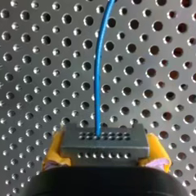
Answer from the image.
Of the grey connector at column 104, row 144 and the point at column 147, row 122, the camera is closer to the grey connector at column 104, row 144.
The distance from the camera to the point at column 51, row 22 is 227 mm.
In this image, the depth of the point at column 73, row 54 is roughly 233 mm.
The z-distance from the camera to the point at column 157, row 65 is 221 mm.
